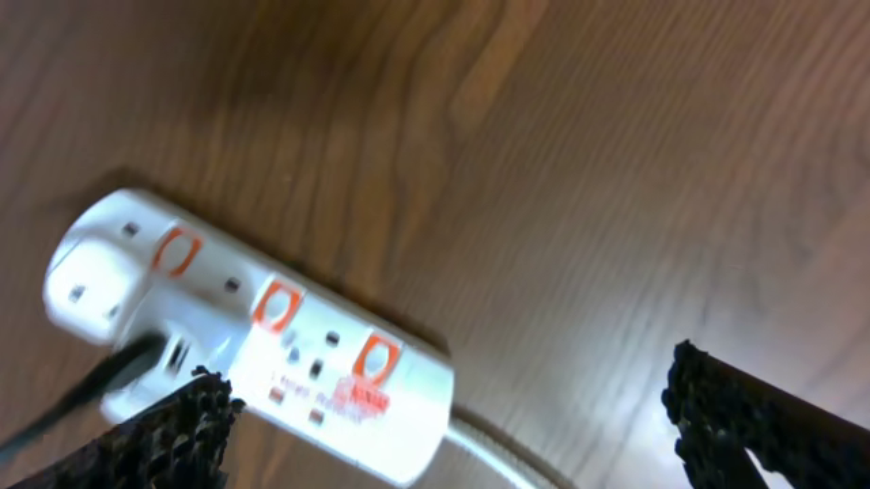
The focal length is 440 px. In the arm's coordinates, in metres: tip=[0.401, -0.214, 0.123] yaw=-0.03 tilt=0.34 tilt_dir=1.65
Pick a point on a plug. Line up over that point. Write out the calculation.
Plug: pixel (95, 280)
Going straight down, the gripper lands at: (441, 285)
Error right in the picture ≈ -0.157 m
Error up in the picture ≈ 0.006 m
Picture right, in the arm's axes = (cos(yaw), sin(yaw)) = (cos(-0.03), sin(-0.03)) = (1.000, -0.030)
Picture up, in the arm's axes = (-sin(yaw), cos(yaw)) = (0.030, 1.000)
Move = error right × picture right + error up × picture up = -0.157 × (1.000, -0.030) + 0.006 × (0.030, 1.000) = (-0.157, 0.011) m
Target = tip + move = (0.401, -0.214) + (-0.157, 0.011) = (0.244, -0.203) m
Length of the move = √((-0.157)² + 0.011²) = 0.157 m
Lined up before moving (within 0.02 m)? 0.157 ≥ 0.02, so no
